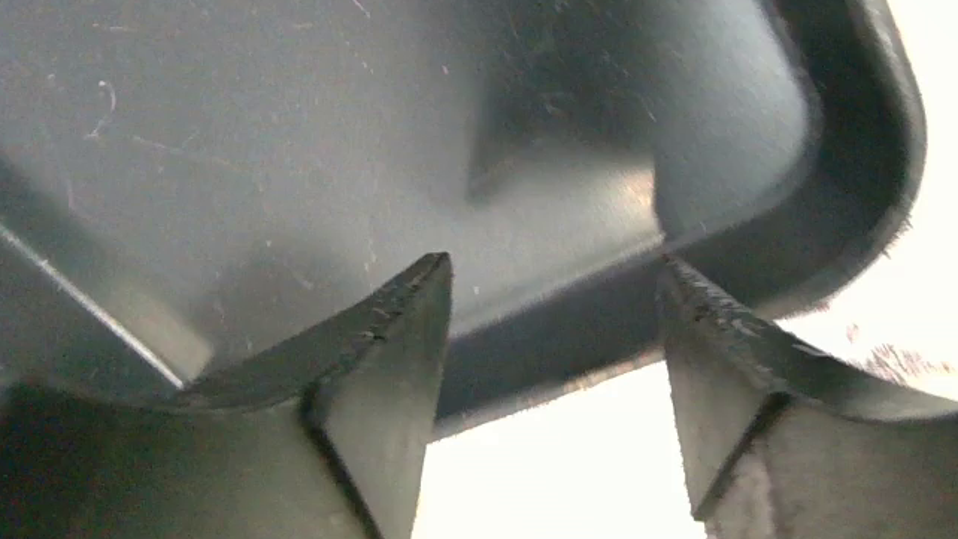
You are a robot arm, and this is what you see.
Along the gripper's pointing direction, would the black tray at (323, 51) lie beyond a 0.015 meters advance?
Yes

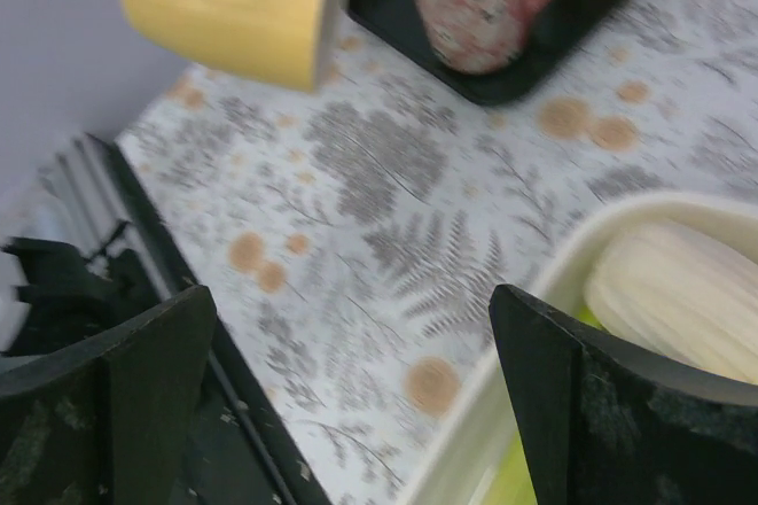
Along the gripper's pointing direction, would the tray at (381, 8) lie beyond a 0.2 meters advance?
Yes

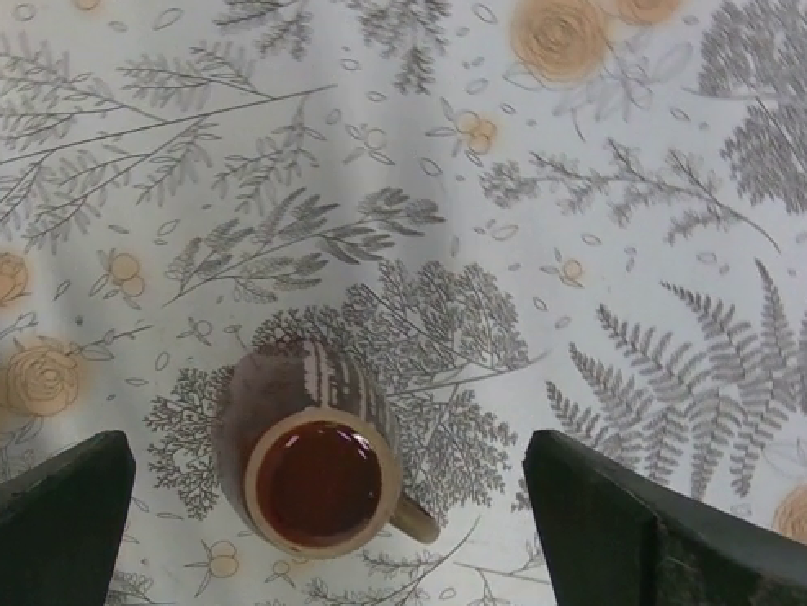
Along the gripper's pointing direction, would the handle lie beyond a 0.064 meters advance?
No

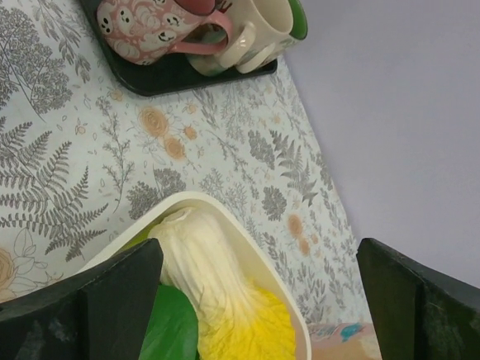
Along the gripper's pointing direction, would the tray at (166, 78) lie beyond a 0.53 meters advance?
No

